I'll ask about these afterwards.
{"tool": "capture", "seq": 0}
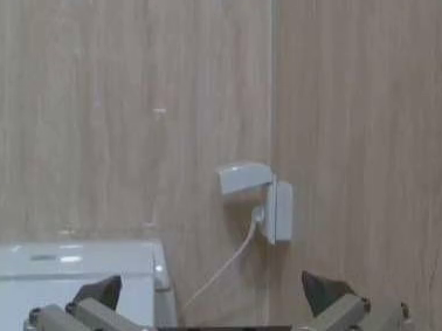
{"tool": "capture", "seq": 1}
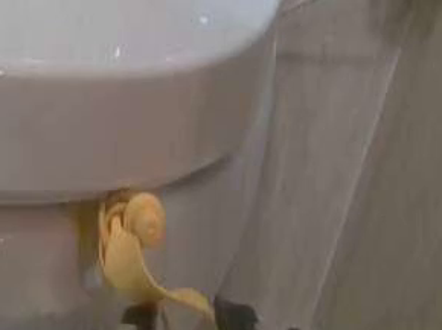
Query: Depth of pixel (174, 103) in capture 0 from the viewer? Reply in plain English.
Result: That's 0.840 m.
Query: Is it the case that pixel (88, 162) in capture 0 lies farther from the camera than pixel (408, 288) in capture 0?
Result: yes
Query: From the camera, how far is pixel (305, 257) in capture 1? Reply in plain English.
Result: Close to 0.847 m.
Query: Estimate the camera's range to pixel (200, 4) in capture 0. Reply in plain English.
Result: Depth: 0.851 m.
